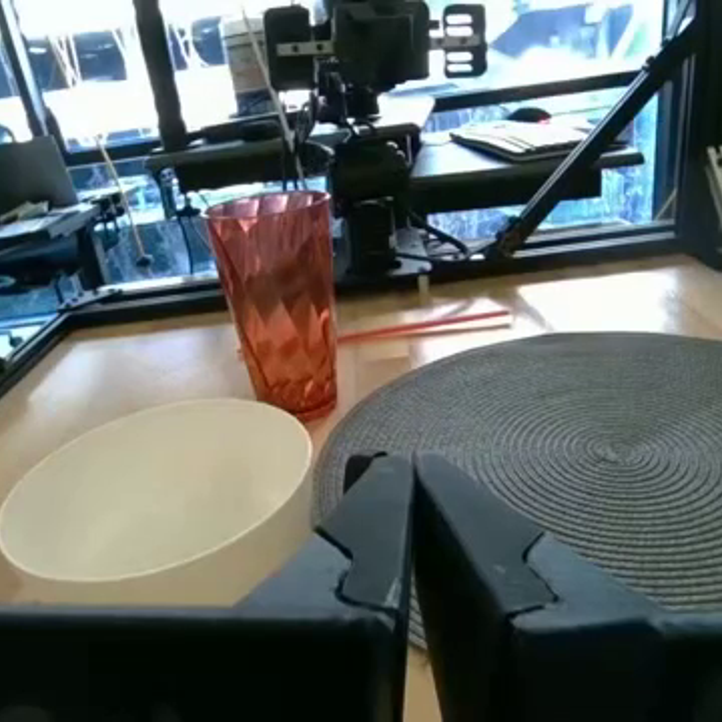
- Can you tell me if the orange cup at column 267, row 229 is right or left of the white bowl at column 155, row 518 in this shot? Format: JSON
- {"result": "right"}
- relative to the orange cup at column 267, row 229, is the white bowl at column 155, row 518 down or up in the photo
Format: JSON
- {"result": "down"}
